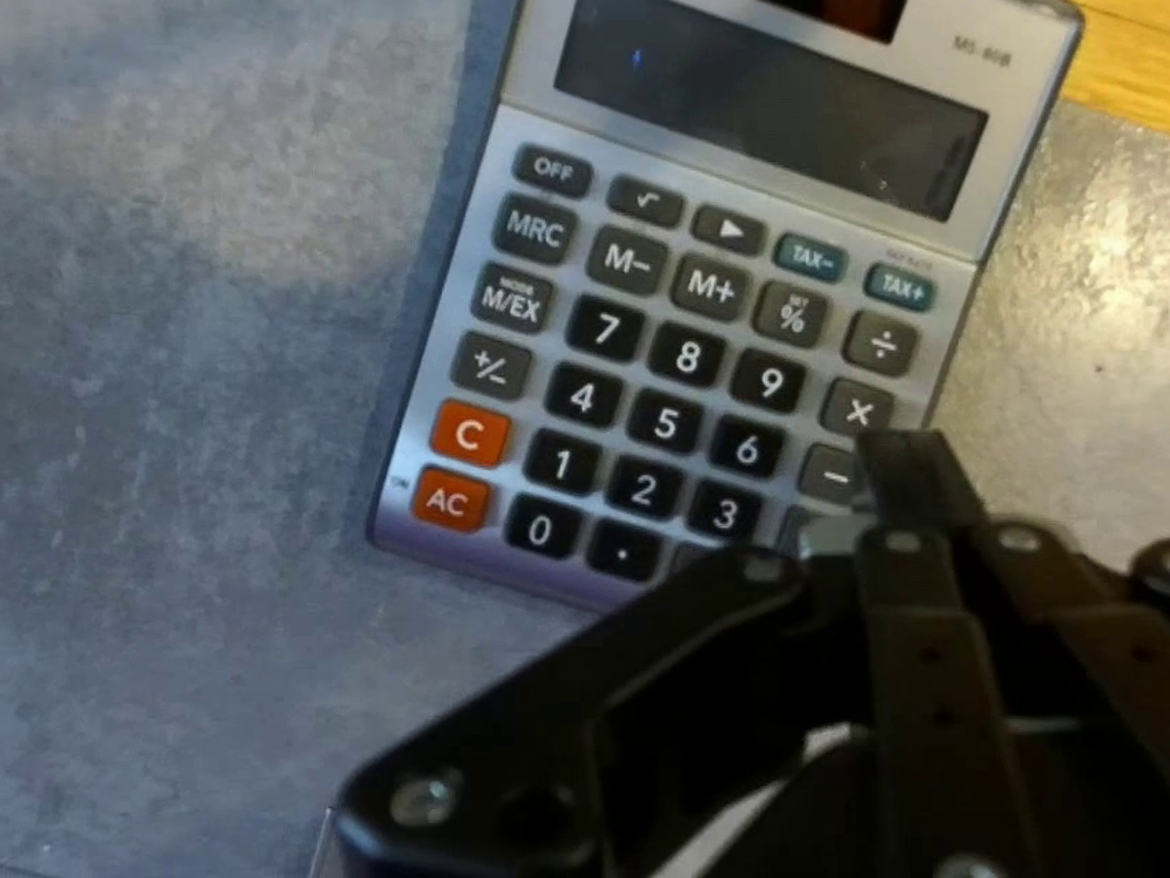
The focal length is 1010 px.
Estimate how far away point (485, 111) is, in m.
0.210
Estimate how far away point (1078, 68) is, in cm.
22.2
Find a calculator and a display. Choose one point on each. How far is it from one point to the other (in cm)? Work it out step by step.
Calculator: pixel (783, 76), depth ~ 19.6 cm
Display: pixel (691, 72), depth ~ 19.5 cm
Gap across the image ~ 1.8 cm
Depth gap = 19.6 - 19.5 = 0.1 cm
Straight-line distance = sqrt(gap across the image**2 + depth gap**2) = sqrt(1.8**2 + 0.1**2) = 1.8 cm
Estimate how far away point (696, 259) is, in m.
0.199
